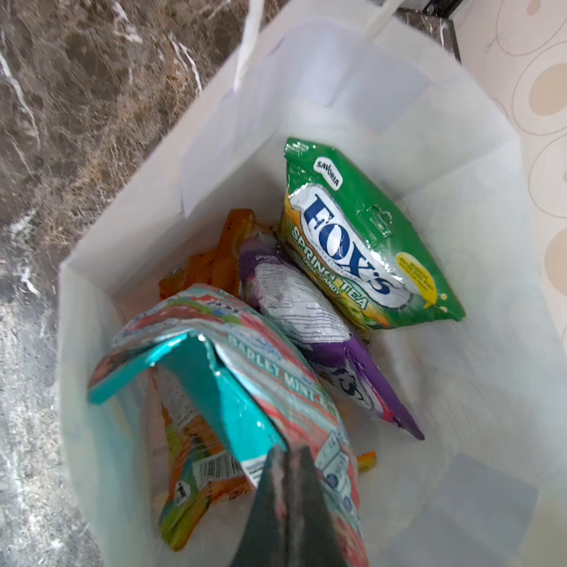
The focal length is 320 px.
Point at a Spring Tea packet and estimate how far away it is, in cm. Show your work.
Position in the image: (361, 235)
Endpoints: (287, 170), (426, 322)
Span in pixels = √((426 − 287)² + (322 − 170)²) = 206 px
Physical span ≈ 11.2 cm
Depth = focal length × physical span / span in pixels = 320 × 11.2 / 206 = 17.4 cm
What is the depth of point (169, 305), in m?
0.120
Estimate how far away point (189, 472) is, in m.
0.166
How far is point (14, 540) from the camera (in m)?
0.269
